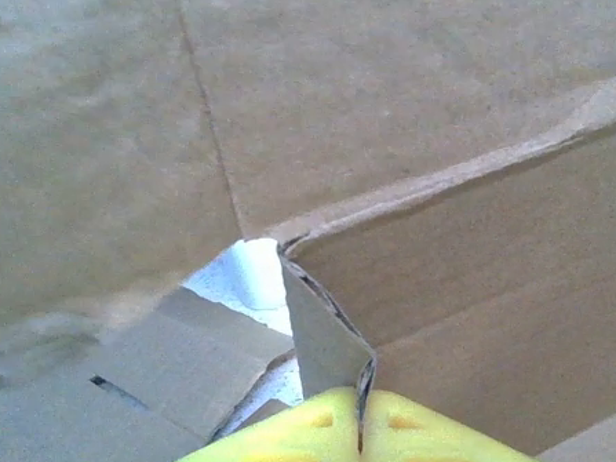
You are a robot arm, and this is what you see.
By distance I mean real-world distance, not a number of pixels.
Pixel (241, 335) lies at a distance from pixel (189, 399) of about 7 centimetres.
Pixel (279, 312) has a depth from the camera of 41 centimetres.
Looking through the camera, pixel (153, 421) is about 31 centimetres away.
